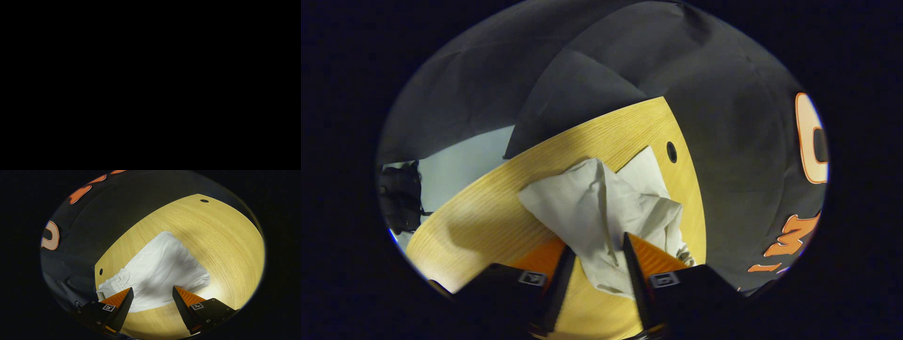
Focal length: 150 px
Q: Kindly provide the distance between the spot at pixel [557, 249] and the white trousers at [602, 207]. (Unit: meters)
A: around 0.060 metres
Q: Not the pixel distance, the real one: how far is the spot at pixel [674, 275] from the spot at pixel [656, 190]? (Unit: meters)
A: around 0.155 metres
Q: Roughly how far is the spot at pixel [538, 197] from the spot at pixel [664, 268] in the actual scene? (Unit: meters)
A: around 0.112 metres
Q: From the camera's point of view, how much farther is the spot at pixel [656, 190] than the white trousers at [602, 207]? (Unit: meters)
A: around 0.067 metres
